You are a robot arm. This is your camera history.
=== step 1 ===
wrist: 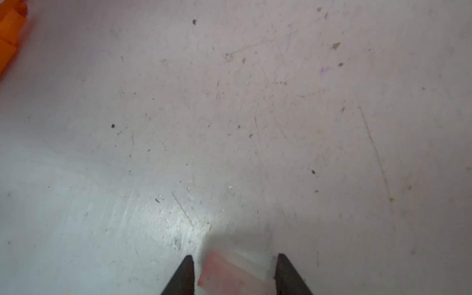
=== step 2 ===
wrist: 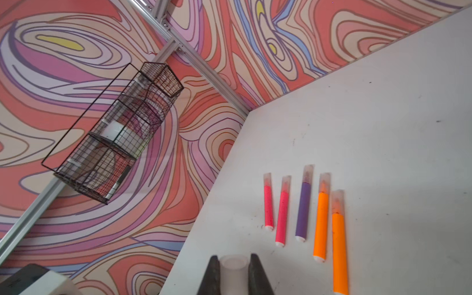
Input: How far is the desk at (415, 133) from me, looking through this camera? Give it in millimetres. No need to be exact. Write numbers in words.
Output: Two hundred seventy-seven millimetres
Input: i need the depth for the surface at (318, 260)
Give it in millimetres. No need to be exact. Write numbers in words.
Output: Two hundred sixty-six millimetres
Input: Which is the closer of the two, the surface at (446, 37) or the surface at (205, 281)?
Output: The surface at (205, 281)
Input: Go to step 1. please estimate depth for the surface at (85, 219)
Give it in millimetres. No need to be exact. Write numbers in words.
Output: One hundred thirteen millimetres
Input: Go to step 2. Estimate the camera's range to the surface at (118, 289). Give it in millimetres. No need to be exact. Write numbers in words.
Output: Five hundred thirty-seven millimetres
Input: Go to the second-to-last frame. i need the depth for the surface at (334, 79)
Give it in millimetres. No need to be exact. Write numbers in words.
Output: One hundred millimetres
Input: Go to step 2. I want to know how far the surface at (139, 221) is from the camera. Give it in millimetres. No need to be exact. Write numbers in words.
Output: Five hundred ninety-three millimetres
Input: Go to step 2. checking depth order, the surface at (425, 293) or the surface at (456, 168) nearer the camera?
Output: The surface at (425, 293)
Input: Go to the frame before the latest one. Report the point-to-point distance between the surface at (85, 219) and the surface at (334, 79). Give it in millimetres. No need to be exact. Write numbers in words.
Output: One hundred fifty-eight millimetres
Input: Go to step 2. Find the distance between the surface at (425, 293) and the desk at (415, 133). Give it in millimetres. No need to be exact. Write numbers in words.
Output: One hundred eighty-nine millimetres
